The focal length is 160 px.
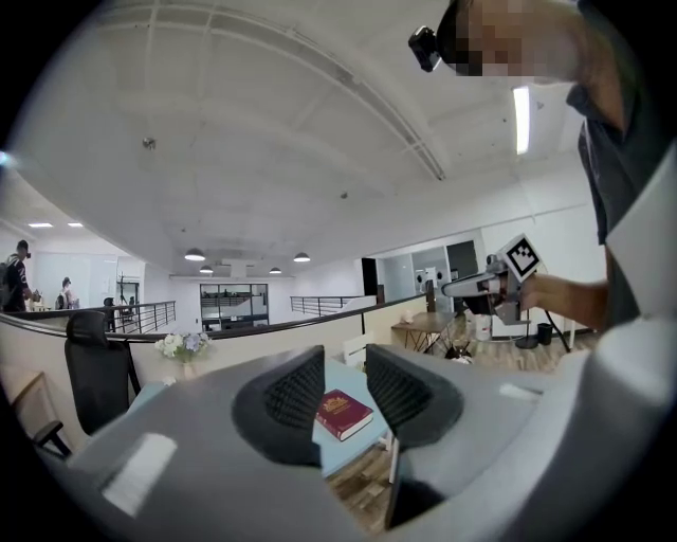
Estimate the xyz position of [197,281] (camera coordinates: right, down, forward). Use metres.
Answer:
(-5.906, 0.570, 5.245)

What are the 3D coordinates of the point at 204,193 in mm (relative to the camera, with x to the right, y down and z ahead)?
(-3013, -1649, 2702)

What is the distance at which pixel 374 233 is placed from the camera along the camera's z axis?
4.115 metres

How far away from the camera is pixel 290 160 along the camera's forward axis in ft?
8.325

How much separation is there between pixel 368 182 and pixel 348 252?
208.7 centimetres

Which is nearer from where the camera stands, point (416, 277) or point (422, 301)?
point (422, 301)

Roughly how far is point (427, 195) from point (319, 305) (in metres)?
4.942

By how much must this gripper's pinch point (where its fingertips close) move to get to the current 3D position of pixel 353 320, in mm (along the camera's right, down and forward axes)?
(120, 451, 1354)

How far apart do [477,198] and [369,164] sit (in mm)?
2269

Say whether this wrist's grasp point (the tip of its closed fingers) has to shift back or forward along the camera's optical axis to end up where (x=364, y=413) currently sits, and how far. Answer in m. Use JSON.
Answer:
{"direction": "forward", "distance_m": 0.336}

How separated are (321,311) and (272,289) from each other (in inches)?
90.94

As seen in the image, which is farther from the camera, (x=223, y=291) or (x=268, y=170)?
(x=223, y=291)

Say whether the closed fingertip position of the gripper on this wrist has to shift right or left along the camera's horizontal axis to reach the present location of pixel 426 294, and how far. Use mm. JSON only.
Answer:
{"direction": "right", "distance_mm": 1694}

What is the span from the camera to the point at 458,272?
4.227m

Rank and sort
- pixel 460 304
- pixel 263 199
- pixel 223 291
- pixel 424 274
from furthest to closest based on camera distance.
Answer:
pixel 223 291 → pixel 424 274 → pixel 460 304 → pixel 263 199

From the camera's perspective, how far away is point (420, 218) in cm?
328.2

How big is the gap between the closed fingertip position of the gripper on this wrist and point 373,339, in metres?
1.428

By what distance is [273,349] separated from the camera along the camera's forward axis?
37.46 inches

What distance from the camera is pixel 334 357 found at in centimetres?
125.3

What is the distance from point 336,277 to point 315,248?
1373 mm

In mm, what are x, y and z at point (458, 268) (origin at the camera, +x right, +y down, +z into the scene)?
(3633, 33, 4234)

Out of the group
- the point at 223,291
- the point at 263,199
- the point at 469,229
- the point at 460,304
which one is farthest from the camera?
the point at 223,291

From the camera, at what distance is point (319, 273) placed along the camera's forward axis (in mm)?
6077

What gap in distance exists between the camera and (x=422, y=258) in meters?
5.086

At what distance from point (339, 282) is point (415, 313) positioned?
3.321 m

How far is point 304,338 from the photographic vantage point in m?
1.110
